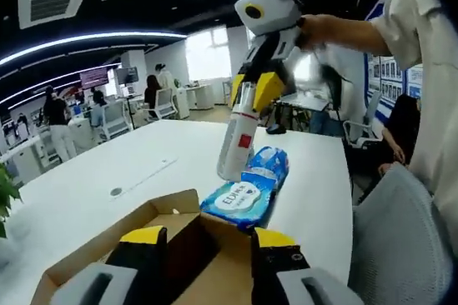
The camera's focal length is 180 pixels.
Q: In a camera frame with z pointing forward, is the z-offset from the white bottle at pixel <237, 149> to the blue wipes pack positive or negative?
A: positive
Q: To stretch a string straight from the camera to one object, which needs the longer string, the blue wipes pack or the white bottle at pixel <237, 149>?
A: the blue wipes pack
